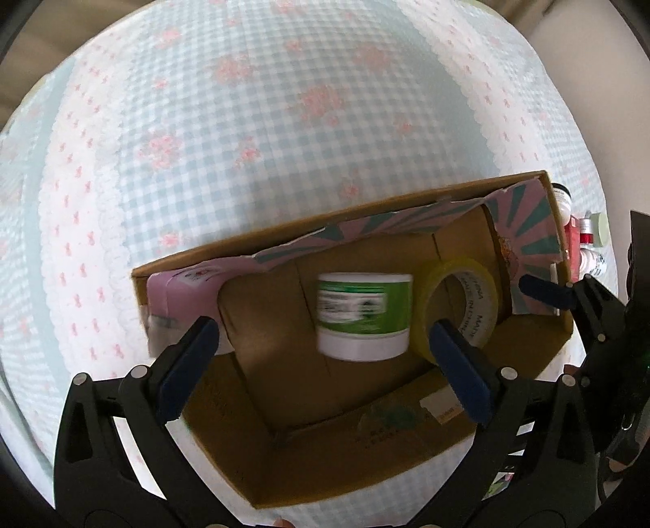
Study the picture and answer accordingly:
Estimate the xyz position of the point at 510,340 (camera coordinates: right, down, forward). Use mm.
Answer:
(178, 84, 179)

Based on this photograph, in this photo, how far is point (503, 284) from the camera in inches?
8.88

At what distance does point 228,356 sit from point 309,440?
0.323 ft

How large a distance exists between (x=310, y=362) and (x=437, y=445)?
0.12m

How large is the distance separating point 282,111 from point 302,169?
6.4cm

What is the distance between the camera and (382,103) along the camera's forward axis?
0.727ft

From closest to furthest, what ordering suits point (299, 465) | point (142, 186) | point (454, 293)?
point (299, 465) → point (142, 186) → point (454, 293)

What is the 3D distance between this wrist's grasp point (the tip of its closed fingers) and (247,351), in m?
0.09

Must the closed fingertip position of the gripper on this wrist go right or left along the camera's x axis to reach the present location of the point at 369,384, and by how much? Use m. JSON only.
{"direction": "right", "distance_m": 0.040}

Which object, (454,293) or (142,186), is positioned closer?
(142,186)

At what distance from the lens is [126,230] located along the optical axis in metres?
0.18

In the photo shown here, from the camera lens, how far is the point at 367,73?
22.1 cm

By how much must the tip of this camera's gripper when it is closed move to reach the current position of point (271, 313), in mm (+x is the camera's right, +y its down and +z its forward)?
(-41, 13, 59)

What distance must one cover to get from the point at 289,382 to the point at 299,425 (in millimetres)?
47

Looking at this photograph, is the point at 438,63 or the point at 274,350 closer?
the point at 274,350

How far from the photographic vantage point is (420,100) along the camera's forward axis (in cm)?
22.9

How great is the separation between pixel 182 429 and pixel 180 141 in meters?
0.28

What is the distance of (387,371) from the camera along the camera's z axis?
0.662 ft

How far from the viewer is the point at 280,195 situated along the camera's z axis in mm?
201

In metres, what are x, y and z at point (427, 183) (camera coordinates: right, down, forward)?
(0.101, -0.068, 0.224)

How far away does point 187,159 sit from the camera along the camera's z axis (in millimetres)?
190

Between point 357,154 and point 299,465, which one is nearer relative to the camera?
point 299,465

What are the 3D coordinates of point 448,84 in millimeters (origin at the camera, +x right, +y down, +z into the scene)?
(160, -217, 238)

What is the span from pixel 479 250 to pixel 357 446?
0.22 m

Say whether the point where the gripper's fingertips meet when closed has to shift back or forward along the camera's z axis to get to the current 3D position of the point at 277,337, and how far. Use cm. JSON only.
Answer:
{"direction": "forward", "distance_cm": 5.8}

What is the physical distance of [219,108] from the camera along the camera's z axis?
0.20 metres

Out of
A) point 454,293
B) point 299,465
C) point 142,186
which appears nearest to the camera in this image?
point 299,465
